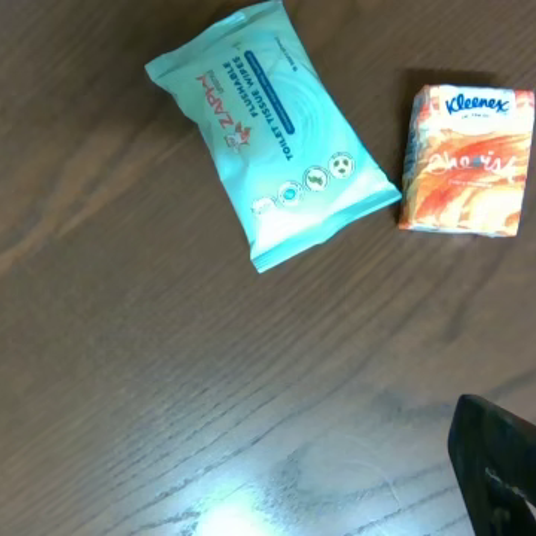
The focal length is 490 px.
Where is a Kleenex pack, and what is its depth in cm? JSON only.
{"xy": [469, 161], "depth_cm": 23.9}
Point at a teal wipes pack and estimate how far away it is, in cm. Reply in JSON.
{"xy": [270, 133], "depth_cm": 25.0}
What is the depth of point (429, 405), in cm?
26.7
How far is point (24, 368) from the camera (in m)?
0.290
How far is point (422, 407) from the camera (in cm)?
26.7
